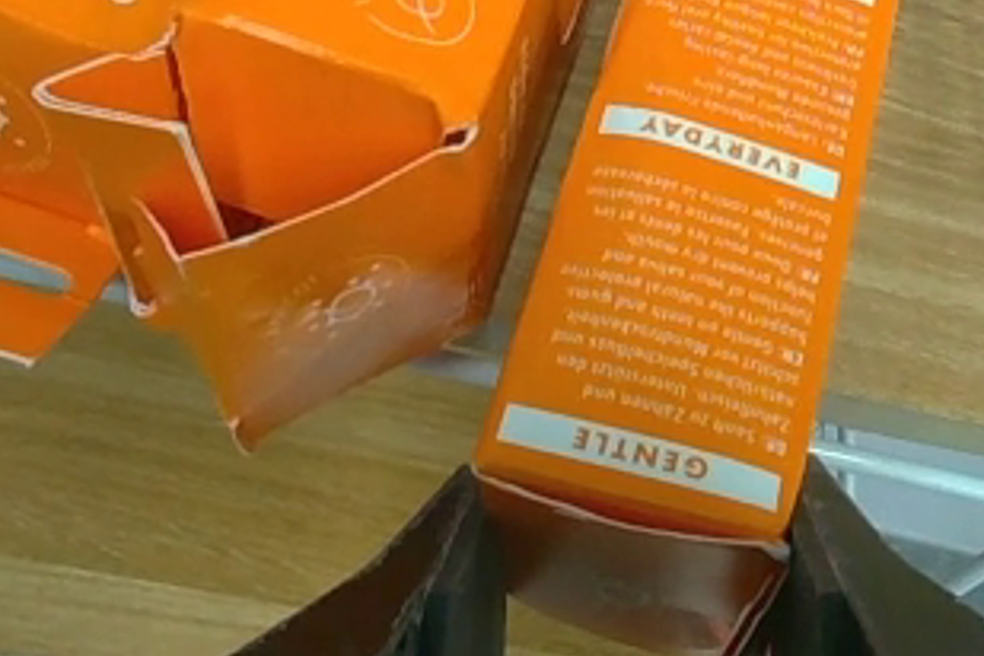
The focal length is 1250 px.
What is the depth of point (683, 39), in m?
0.146
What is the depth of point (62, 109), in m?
0.111
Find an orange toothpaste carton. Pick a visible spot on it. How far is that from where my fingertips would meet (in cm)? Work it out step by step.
Where the fingertips would meet: pixel (641, 485), depth ≈ 14.9 cm
Orange toothpaste carton: pixel (648, 437), depth ≈ 12.4 cm
Forward = object depth − fingertip depth = 12.4 − 14.9 = -2.5 cm
Right of the fingertips ≈ 0.1 cm
Down from the fingertips ≈ -0.8 cm
Total distance = √(forward² + right² + down²) = √((-2.5)² + 0.1² + (-0.8)²) = 2.6 cm
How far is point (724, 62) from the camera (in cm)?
14.5
